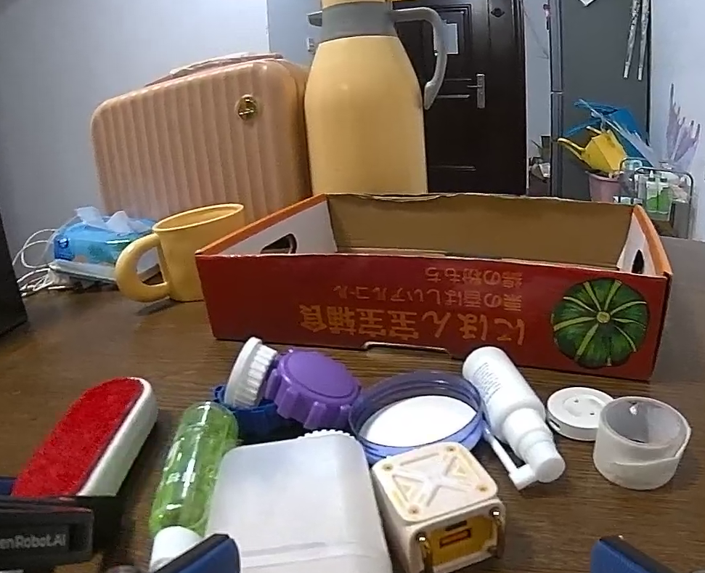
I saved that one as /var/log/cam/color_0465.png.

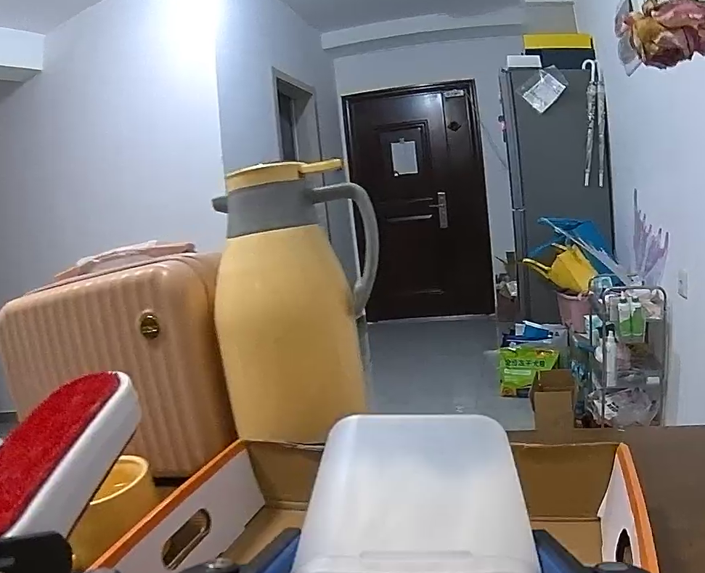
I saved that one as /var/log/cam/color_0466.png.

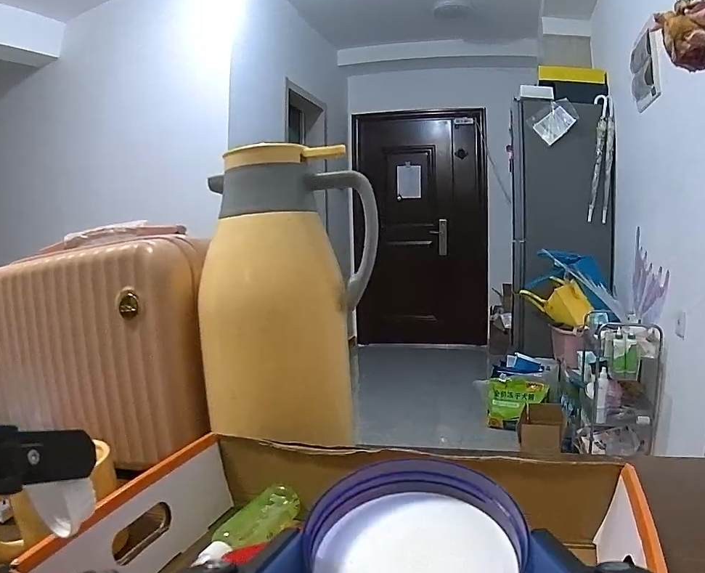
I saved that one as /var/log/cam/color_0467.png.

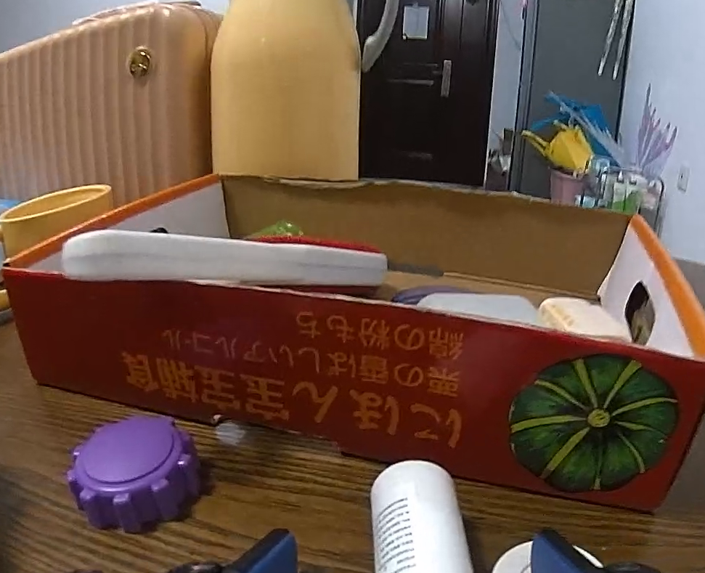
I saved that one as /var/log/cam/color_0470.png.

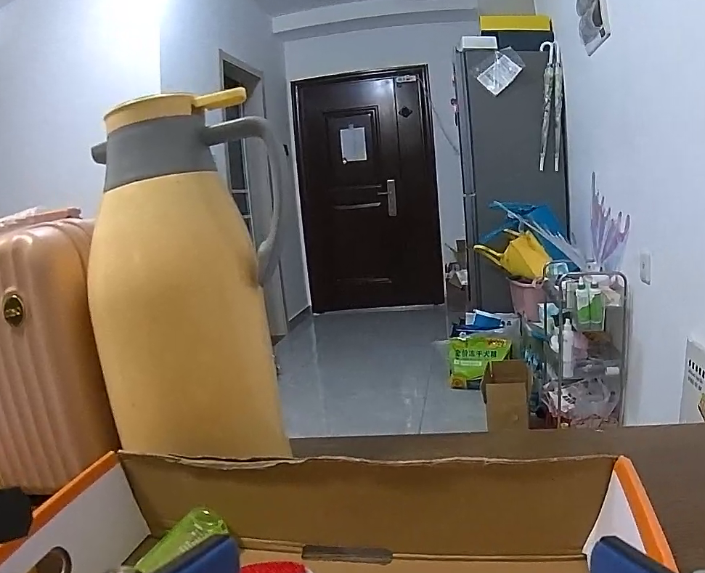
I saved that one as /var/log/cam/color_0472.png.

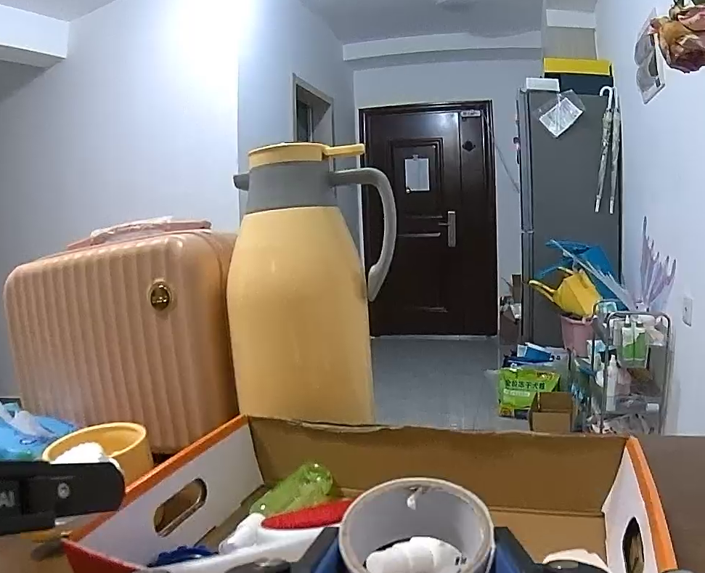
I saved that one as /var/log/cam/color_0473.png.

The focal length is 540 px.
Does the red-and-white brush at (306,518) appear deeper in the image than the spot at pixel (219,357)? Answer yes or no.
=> no
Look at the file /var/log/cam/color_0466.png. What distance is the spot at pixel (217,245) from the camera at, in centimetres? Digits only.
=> 283.1
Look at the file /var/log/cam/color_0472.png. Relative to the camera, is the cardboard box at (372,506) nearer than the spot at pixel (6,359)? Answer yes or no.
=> yes
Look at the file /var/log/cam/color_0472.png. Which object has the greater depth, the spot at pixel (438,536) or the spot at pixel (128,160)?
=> spot at pixel (128,160)
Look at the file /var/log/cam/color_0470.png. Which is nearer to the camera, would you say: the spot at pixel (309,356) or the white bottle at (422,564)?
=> white bottle at (422,564)
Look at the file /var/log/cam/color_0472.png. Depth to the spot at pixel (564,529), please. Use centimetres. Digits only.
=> 26.4
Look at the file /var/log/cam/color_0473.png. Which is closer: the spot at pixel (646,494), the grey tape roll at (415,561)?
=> grey tape roll at (415,561)
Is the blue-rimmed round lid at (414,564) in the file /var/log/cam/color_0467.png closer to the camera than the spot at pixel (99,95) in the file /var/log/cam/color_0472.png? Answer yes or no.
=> yes
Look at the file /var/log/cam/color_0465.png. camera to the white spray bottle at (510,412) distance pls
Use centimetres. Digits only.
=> 24.4
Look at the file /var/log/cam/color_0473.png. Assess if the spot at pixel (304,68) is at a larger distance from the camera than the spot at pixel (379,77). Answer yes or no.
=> no
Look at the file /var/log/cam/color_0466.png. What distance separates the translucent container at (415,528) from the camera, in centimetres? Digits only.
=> 11.4
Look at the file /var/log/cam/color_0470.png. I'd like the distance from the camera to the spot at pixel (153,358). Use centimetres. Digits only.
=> 22.2
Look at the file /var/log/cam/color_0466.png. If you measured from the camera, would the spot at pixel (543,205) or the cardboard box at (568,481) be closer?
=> cardboard box at (568,481)
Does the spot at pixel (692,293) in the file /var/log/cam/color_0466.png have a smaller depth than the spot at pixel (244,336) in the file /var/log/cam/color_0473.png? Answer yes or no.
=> no
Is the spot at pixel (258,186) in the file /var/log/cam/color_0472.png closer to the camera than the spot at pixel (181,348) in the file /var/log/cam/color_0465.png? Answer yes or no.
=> no
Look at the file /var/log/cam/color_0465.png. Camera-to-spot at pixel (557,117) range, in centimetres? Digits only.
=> 282.2
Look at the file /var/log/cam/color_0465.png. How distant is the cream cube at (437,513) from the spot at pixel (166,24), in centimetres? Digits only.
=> 334.4
